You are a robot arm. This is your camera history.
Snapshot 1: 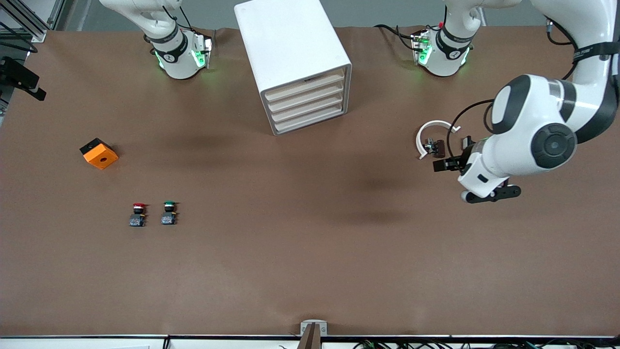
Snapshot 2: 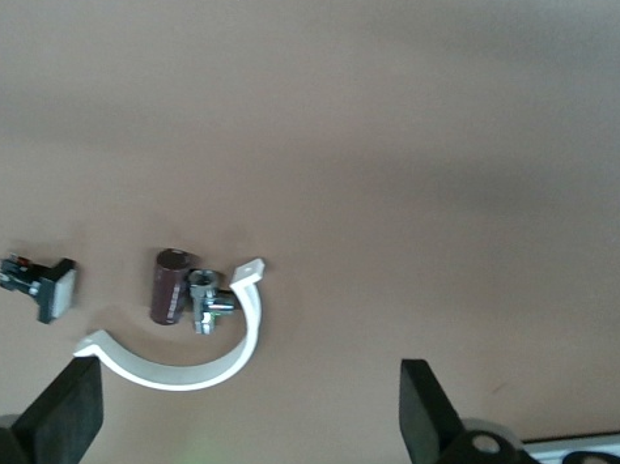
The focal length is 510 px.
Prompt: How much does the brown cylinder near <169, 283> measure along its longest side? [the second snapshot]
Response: Around 67 millimetres

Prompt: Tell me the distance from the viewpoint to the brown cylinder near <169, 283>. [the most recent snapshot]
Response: Around 418 millimetres

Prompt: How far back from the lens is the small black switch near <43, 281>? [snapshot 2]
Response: Around 422 millimetres

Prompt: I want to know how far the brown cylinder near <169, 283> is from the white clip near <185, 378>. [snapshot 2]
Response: Around 121 millimetres

